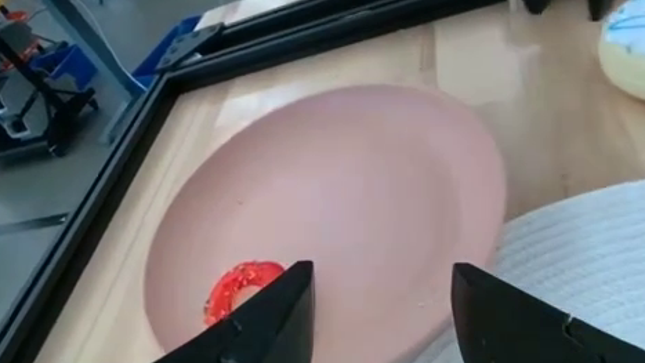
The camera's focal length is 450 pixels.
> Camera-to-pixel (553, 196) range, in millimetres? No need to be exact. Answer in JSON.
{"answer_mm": 204}
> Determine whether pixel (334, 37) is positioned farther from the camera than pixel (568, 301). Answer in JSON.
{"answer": true}
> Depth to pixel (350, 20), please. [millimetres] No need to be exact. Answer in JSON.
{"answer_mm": 369}
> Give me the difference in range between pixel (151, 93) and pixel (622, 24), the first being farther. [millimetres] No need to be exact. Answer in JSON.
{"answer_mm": 194}
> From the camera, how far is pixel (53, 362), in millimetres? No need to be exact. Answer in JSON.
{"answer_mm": 259}
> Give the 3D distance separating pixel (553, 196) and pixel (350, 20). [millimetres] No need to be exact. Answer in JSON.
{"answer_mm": 231}
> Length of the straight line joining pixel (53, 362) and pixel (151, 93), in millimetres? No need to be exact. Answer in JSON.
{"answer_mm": 245}
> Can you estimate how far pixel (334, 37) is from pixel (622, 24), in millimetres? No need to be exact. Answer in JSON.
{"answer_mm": 214}
